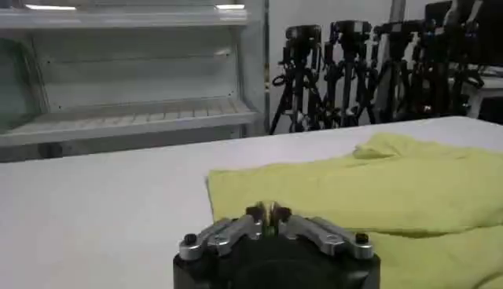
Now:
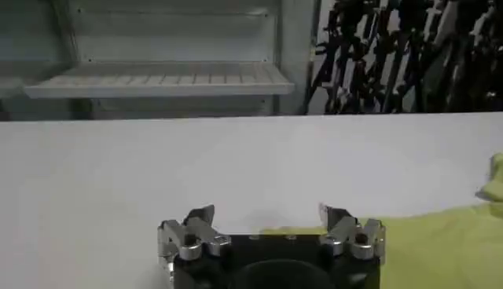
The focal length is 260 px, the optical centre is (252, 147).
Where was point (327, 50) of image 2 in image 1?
[285, 81]
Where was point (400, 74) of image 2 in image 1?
[351, 97]
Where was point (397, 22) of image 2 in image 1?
[341, 53]
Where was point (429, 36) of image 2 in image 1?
[371, 63]
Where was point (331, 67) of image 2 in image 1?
[291, 96]
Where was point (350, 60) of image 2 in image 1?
[304, 88]
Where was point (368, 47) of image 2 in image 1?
[317, 76]
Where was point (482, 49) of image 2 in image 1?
[416, 71]
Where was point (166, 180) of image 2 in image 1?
[134, 198]
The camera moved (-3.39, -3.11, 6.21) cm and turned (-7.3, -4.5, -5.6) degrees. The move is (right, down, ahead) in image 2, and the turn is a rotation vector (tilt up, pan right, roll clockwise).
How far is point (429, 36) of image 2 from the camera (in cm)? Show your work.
Same point in image 1: (371, 63)
Lens distortion: small
Without the rotation = (371, 63) rotated by (7.3, 4.5, 5.6) degrees = (414, 35)
Parallax in x = 414 - 429 = -15 px
Pixels from centre = 414 - 252 = 162 px
Depth = (focal length * move right - pixels from centre * move ahead) / parallax = (260 * (-3.39) - 162 * 6.21) / (-15) = (-881.4 - 1006.02) / (-15) = -1887.42 / (-15) = 125.8 cm
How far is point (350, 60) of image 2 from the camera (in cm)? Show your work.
Same point in image 1: (304, 88)
Lens distortion: small
Without the rotation = (304, 88) rotated by (7.3, 4.5, 5.6) degrees = (336, 57)
Parallax in x = 336 - 350 = -14 px
Pixels from centre = 336 - 252 = 84 px
Depth = (focal length * move right - pixels from centre * move ahead) / parallax = (260 * (-3.39) - 84 * 6.21) / (-14) = (-881.4 - 521.64) / (-14) = -1403.04 / (-14) = 100.2 cm
